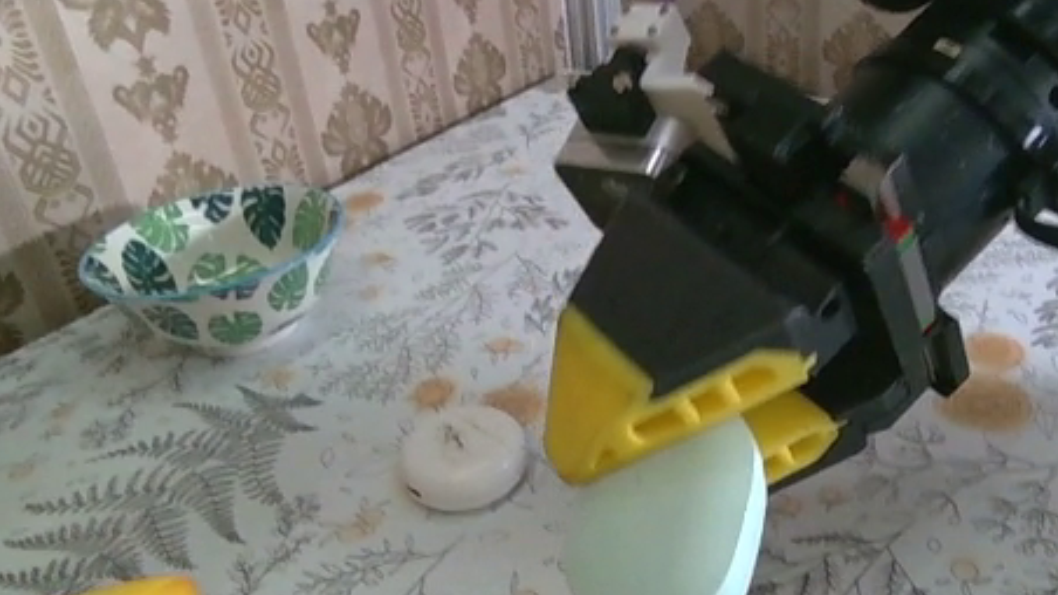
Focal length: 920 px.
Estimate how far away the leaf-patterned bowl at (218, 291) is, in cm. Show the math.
Real span ≈ 11.4 cm
Edge pixels: (80, 270), (326, 270)
Span in the image = 326 - 80 = 246 px
Depth = focal length * real span / span in the image = 920 * 11.4 / 246 = 42.6 cm
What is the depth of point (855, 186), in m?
0.195
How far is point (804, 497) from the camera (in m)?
0.342
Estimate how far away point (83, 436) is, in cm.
40.2
